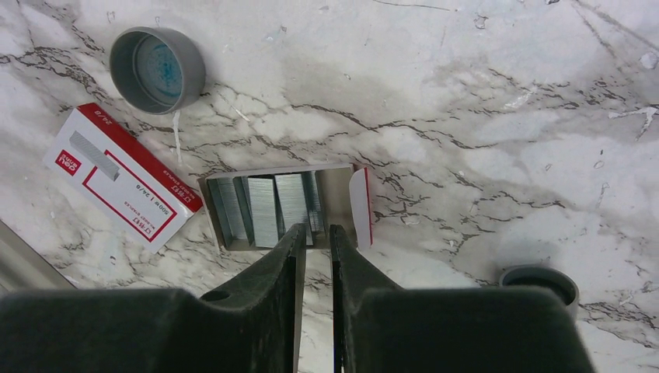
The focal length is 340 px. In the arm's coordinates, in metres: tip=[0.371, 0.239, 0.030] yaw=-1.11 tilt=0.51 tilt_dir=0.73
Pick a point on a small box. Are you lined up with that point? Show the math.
Small box: at (342, 180)
Spot straight below the gripper: (323, 222)
Error right in the image ≈ 0.009 m
Error up in the image ≈ 0.020 m
Image right, in the arm's axes = (cos(yaw), sin(yaw)) = (cos(-1.11), sin(-1.11)) = (0.445, -0.896)
Image up, in the arm's axes = (-sin(yaw), cos(yaw)) = (0.896, 0.445)
Move = error right * image right + error up * image up = 0.009 * (0.445, -0.896) + 0.020 * (0.896, 0.445) = (0.022, 0.001) m
Goal = tip + move = (0.371, 0.239) + (0.022, 0.001) = (0.393, 0.240) m
Distance to move = sqrt(0.022^2 + 0.001^2) = 0.022 m
Lined up (within 0.02 m)? 0.022 >= 0.02, so no
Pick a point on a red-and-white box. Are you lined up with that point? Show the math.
Red-and-white box: at (97, 155)
Spot straight below the gripper: (323, 222)
Error right in the image ≈ -0.104 m
Error up in the image ≈ 0.031 m
Image right, in the arm's axes = (cos(yaw), sin(yaw)) = (cos(-1.11), sin(-1.11)) = (0.445, -0.896)
Image up, in the arm's axes = (-sin(yaw), cos(yaw)) = (0.896, 0.445)
Move = error right * image right + error up * image up = -0.104 * (0.445, -0.896) + 0.031 * (0.896, 0.445) = (-0.019, 0.107) m
Goal = tip + move = (0.371, 0.239) + (-0.019, 0.107) = (0.352, 0.346) m
Distance to move = sqrt((-0.019)^2 + 0.107^2) = 0.109 m
Lined up (within 0.02 m)? 0.109 >= 0.02, so no
